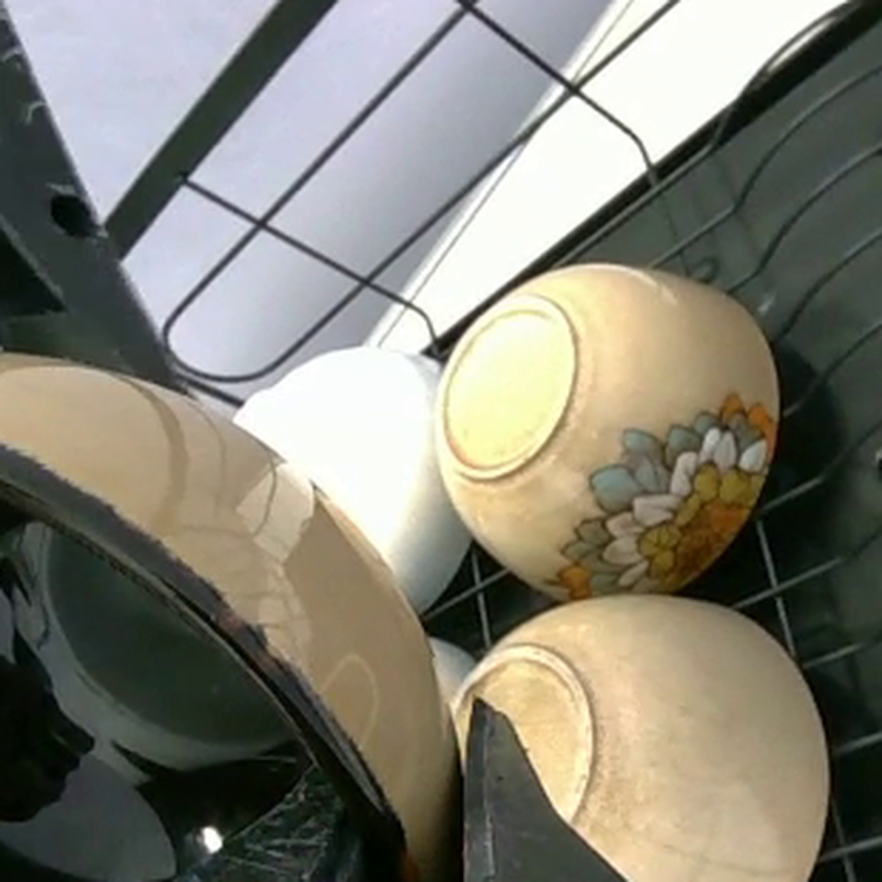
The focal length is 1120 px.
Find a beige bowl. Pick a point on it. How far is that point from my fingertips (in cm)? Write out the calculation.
Where the fingertips would meet: pixel (432, 732), depth ≈ 14.9 cm
Beige bowl: pixel (610, 394), depth ≈ 32.3 cm
Ahead = object depth − fingertip depth = 32.3 − 14.9 = 17.4 cm
Right of the fingertips ≈ 4.5 cm
Down from the fingertips ≈ -7.6 cm
Total distance = √(ahead² + right² + down²) = √(17.4² + 4.5² + (-7.6)²) = 19.5 cm
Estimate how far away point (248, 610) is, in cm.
10.2
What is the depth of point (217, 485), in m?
0.112
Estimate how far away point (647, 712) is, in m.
0.284
